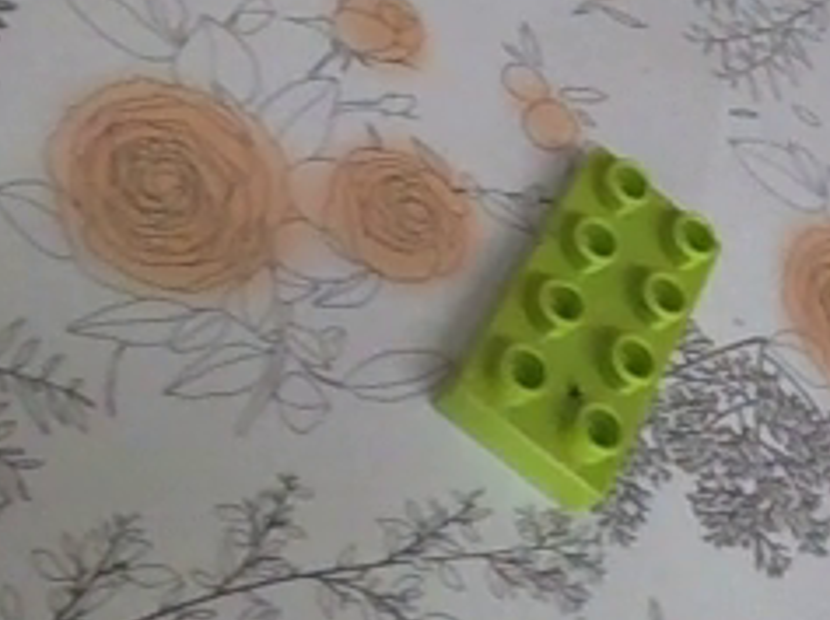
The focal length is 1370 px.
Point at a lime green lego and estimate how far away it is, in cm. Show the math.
Position in the image: (555, 390)
Endpoints: (512, 281), (661, 374)
Apparent size = √((661 - 512)² + (374 - 281)²) = 176 px
Real size ≈ 3.0 cm
Depth = focal length · real size / apparent size = 1370 · 3.0 / 176 = 23.4 cm
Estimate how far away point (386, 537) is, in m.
0.214
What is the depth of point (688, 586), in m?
0.237
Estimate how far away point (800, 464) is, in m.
0.261
